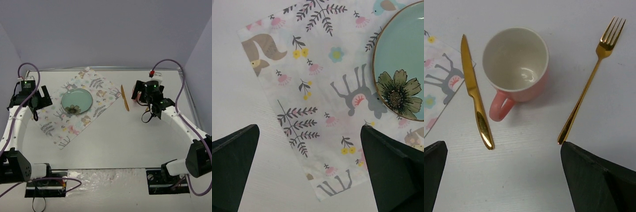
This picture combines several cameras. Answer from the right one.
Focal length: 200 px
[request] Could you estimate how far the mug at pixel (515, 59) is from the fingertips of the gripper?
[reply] That's about 6.5 inches.
